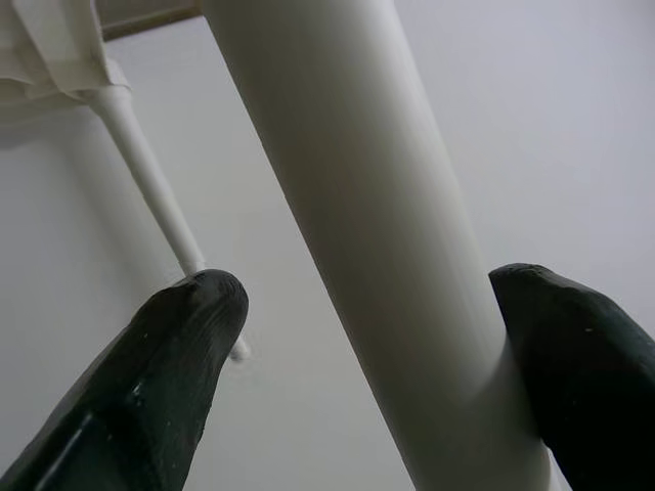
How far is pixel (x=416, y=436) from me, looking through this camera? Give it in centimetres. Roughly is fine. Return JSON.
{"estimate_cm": 8}
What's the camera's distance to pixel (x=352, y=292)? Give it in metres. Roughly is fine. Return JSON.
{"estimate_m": 0.07}
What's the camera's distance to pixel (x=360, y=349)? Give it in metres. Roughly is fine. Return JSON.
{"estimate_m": 0.08}
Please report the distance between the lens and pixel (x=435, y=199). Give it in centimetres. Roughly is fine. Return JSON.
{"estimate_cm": 7}
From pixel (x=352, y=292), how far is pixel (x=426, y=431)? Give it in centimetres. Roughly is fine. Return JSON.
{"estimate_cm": 3}
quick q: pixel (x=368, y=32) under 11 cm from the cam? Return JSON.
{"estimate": true}
